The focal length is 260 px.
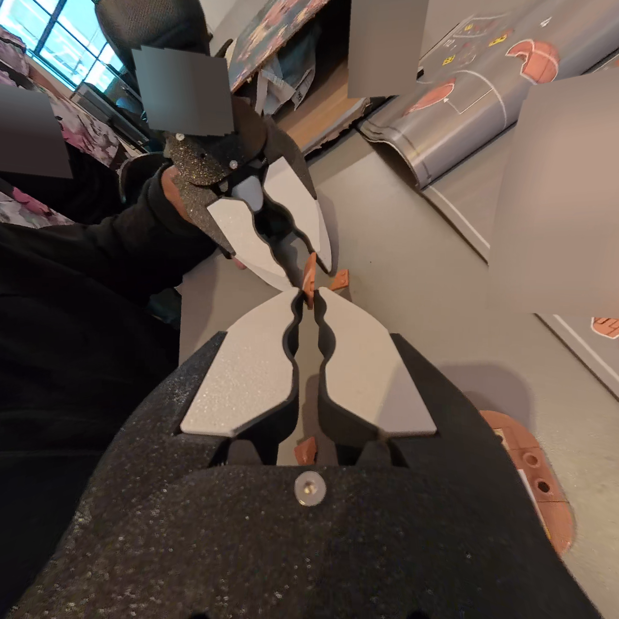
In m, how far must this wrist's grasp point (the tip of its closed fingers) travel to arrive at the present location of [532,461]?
0.116

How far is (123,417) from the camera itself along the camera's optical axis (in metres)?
0.250

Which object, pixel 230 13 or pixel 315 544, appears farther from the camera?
pixel 230 13

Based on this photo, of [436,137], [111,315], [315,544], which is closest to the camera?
[315,544]

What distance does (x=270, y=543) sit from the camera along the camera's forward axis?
4.3cm

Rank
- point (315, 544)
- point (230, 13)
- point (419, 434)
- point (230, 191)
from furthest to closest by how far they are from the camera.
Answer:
point (230, 13)
point (230, 191)
point (419, 434)
point (315, 544)

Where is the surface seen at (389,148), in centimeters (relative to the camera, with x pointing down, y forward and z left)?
(-14.9, 24.0, -7.4)

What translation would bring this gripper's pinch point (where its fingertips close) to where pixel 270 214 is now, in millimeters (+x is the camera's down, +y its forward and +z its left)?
(-77, 92, 35)

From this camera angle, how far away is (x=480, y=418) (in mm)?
67

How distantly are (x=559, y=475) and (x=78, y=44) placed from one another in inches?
240.28

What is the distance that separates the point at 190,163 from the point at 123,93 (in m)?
2.533

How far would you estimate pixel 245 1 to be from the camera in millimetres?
1710

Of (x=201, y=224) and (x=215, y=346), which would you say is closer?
(x=215, y=346)

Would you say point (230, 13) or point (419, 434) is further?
point (230, 13)

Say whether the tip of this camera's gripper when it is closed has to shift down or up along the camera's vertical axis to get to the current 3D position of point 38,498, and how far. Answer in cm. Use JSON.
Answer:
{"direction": "down", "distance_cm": 14.3}

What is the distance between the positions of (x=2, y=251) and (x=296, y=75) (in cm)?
41.0

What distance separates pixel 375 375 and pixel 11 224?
0.437 metres

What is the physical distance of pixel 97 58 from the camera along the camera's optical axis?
3.619 meters

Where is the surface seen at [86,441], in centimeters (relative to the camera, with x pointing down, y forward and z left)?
(11.2, 22.0, 18.9)

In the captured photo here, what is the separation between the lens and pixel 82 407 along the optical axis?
0.231 metres

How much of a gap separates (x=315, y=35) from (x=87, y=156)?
70.7cm

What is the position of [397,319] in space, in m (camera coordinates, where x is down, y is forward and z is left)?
(0.006, 0.173, -0.059)

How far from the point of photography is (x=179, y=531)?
0.044 m

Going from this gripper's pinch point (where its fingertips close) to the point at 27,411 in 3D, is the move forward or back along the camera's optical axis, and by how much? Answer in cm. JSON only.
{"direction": "forward", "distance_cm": 6.0}

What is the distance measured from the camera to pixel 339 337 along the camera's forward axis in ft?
0.306

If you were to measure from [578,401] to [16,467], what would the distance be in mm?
338

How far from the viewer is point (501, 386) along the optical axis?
128 mm
